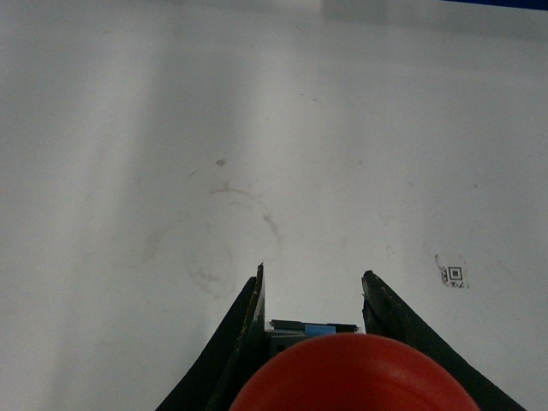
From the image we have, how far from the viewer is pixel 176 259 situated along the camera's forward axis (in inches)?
7.61

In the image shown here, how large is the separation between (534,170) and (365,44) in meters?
0.15

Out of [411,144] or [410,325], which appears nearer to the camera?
[410,325]

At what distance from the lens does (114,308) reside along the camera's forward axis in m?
0.18

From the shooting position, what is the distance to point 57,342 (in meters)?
0.17

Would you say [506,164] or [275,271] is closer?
[275,271]

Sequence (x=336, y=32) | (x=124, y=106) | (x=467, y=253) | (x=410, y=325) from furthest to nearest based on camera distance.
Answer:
(x=336, y=32) → (x=124, y=106) → (x=467, y=253) → (x=410, y=325)

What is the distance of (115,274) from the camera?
18.8 centimetres

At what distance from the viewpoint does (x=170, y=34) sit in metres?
0.25

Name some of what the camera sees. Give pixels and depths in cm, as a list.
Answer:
- red button (351, 377): 5.6 cm

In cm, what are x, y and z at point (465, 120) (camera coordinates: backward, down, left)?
(-23.9, -6.4, -12.7)

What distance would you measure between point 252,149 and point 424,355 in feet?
0.57

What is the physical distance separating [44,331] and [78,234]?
53 millimetres

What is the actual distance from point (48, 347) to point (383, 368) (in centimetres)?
18.1

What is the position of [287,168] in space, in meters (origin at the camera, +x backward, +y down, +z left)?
(-0.218, -0.028, -0.003)

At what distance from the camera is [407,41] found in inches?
10.34

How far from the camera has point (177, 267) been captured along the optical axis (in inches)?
7.54

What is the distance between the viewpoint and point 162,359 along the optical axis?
0.570 feet
